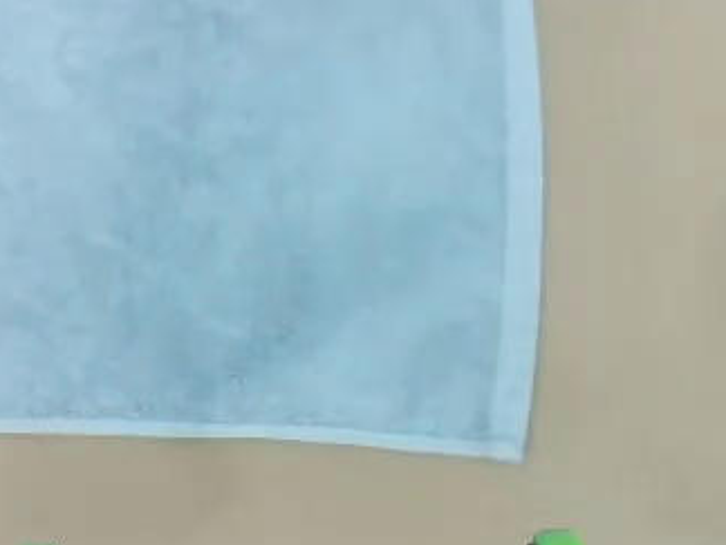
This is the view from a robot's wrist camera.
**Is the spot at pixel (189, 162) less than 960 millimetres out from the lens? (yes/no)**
yes

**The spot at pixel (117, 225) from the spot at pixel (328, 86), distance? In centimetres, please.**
roughly 12.4 centimetres

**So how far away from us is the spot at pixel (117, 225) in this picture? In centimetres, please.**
roughly 38.4 centimetres

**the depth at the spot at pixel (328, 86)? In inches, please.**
roughly 15.7 inches

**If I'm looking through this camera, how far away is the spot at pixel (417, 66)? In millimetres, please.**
roughly 401 millimetres

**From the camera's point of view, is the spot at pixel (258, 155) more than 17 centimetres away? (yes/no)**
yes

